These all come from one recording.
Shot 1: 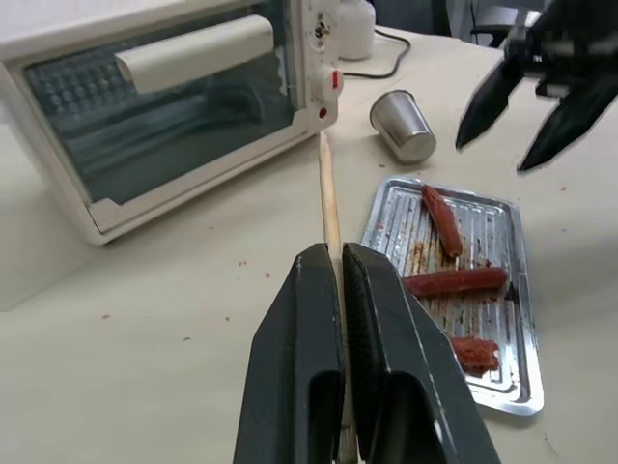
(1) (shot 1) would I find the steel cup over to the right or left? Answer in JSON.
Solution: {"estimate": "right"}
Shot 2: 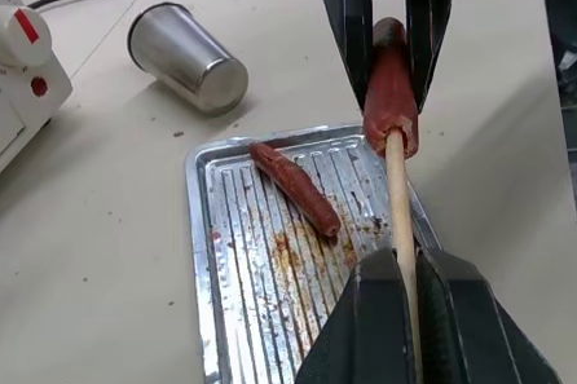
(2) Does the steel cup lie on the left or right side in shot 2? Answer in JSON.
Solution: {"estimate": "left"}
